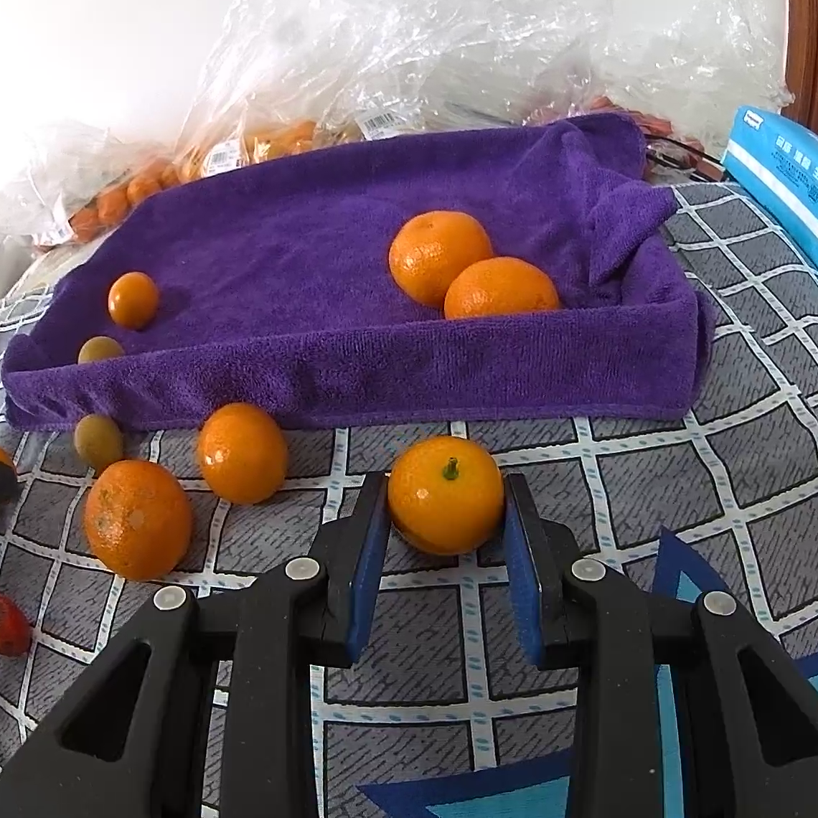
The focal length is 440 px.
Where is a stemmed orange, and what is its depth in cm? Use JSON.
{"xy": [446, 496], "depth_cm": 10.2}
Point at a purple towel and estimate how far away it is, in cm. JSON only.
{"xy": [308, 259], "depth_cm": 22.9}
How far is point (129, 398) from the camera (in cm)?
14.6
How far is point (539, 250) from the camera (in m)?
0.212
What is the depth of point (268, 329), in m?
0.193
